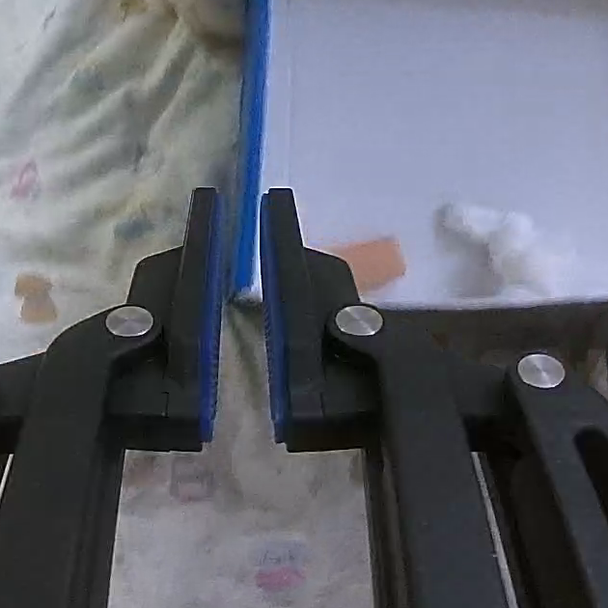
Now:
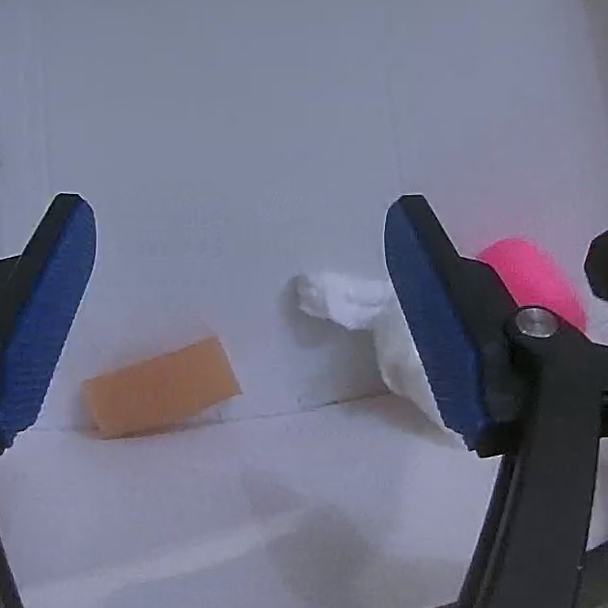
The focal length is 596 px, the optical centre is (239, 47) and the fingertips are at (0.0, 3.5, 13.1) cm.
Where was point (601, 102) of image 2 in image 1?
out of view
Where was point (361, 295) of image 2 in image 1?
[483, 219]
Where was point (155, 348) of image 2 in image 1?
[353, 241]
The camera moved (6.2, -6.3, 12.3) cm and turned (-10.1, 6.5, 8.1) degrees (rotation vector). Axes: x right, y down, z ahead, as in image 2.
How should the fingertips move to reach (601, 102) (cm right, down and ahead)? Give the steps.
In image 1: out of view, so can't triangulate
Depth by eye ≈ 22.3 cm
Right of the camera ≈ 15.7 cm
Down from the camera ≈ 2.4 cm
Offset = (right, down, depth) - fingertips = (15.7, 2.4, 22.3) - (0.0, 3.5, 13.1) = (15.7, -1.1, 9.2) cm
If I closed now, would that point be between the fingertips? no
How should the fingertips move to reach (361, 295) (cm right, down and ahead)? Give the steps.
In image 1: (483, 219)
Lens distortion: significant, but it mostly cancels in the depth
Without the rotation = (483, 219) rotated by (10.1, -6.5, -8.1) degrees = (415, 77)
Shift in y = 77 - 295 = -218 px
Pixels from centre = 77 - 47 = 30 px
Depth = (focal length × move down - pixels from centre × move ahead) / shift = (596 × (-6.3) - 30 × 12.3) / (-218) = (-3754.8 - 369) / (-218) = -4123.8 / (-218) = 18.9 cm
Right of the camera ≈ 4.2 cm
Down from the camera ≈ 8.5 cm
Offset = (right, down, depth) - fingertips = (4.2, 8.5, 18.9) - (0.0, 3.5, 13.1) = (4.2, 5.0, 5.8) cm
If I closed now, would that point be between the fingertips? no
